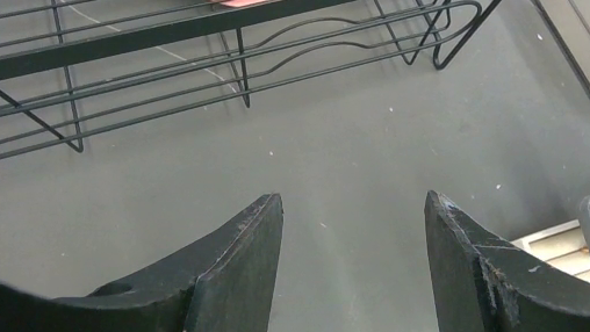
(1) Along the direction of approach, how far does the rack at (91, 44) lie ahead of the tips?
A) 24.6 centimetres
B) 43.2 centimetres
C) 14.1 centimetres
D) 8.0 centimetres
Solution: D
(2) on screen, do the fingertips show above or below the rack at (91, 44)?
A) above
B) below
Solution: B
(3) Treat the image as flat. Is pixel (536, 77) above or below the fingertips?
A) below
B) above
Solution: B
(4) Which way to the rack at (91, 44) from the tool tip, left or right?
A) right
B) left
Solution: B
